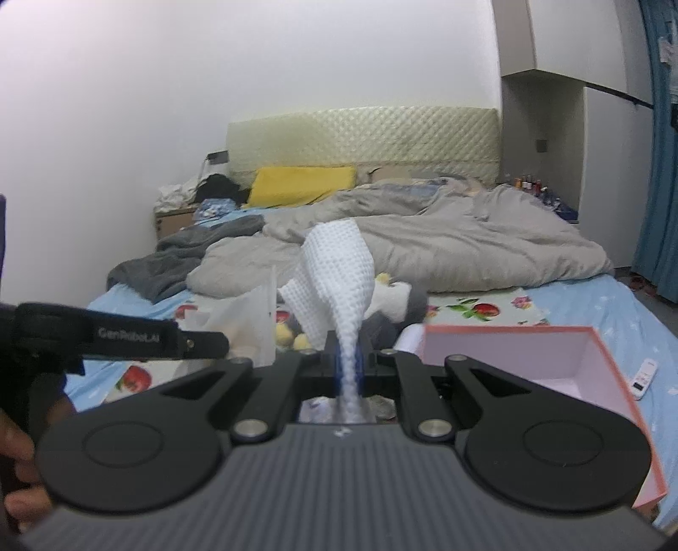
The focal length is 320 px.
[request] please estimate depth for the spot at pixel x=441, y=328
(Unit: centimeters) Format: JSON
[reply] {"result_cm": 47.3}
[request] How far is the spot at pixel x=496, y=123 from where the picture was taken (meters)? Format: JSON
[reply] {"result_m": 1.754}
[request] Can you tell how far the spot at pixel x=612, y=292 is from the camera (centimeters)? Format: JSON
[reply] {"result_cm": 66.2}
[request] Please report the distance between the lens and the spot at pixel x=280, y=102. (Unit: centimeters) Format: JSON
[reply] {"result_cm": 188.5}
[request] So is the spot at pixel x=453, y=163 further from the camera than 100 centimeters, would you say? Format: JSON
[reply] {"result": true}
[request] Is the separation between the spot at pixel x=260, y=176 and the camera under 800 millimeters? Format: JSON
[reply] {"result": false}
